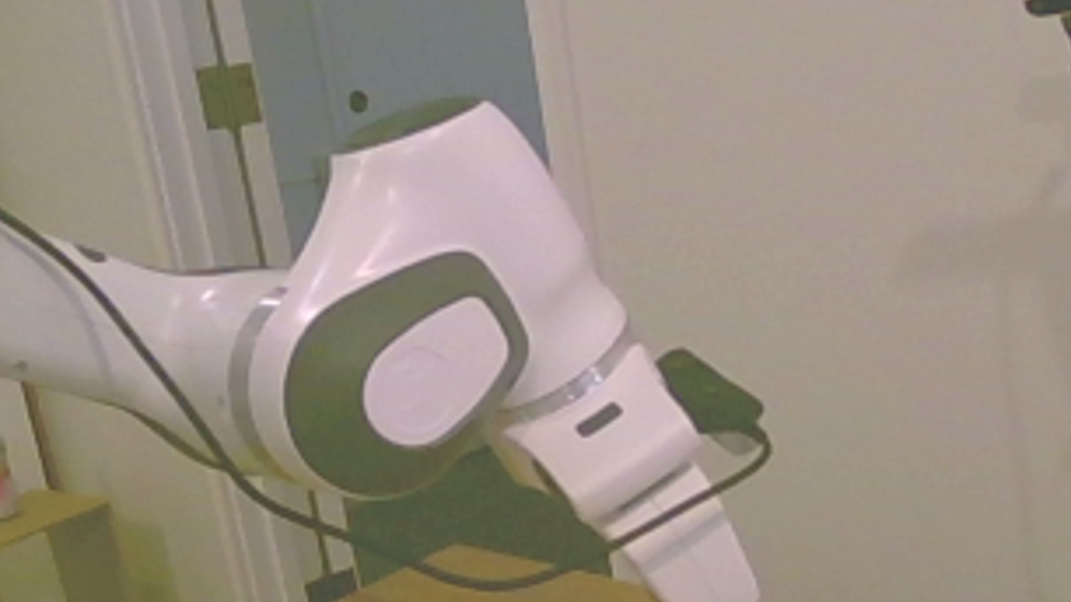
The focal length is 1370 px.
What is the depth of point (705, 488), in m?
0.597
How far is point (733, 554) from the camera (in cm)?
60.2
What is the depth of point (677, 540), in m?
0.594
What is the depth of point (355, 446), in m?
0.534
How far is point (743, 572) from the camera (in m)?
0.607
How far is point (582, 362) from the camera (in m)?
0.611
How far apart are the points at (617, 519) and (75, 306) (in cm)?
24.5
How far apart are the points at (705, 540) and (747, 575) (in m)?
0.027
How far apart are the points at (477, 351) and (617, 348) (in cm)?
8.5
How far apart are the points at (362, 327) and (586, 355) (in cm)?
11.5
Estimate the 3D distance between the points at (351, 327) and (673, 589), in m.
0.180
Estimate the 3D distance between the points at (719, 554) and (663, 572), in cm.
2.6
